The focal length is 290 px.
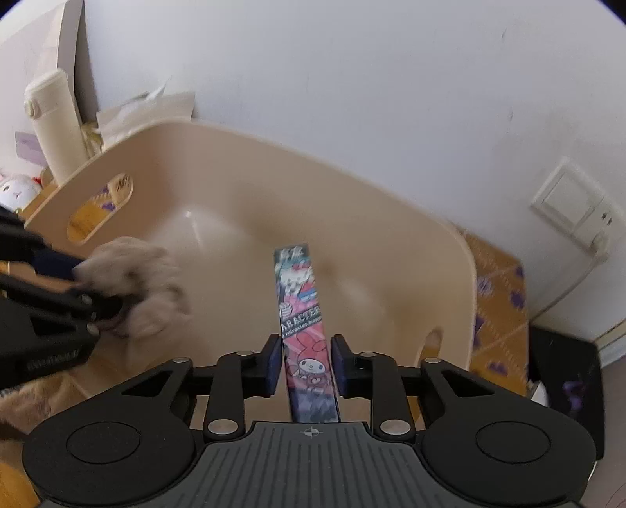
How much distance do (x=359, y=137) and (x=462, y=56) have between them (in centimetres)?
16.3

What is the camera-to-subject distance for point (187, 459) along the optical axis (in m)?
0.044

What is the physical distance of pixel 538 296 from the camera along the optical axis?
1.253 feet

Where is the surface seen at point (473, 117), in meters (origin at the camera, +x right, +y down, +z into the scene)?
(0.174, -0.172, 0.252)

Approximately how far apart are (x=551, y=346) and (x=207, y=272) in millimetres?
507

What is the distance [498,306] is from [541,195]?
6.14 inches

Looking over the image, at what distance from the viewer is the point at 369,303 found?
10.35 inches

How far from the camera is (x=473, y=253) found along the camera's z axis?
345 mm

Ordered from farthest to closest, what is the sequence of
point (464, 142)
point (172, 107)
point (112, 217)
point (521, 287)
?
point (521, 287) > point (464, 142) > point (172, 107) > point (112, 217)

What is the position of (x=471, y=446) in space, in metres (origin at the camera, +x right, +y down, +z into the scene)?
(0.033, 0.036, 0.046)

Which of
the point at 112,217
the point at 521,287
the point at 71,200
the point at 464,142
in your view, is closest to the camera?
the point at 71,200

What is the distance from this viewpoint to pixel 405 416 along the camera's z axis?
2.36 inches

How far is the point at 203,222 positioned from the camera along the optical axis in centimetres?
28.1

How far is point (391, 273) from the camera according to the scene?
23.4 cm

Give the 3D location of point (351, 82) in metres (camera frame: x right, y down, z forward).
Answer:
(0.041, -0.214, 0.275)

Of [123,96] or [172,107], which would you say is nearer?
[172,107]

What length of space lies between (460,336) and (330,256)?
137 millimetres

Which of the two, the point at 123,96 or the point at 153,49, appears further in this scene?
the point at 123,96

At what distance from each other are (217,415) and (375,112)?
33.5 centimetres

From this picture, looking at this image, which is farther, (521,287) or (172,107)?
(521,287)

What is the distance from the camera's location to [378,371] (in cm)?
8.4

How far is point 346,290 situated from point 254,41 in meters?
0.310

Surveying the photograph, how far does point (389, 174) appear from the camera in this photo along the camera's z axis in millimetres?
352
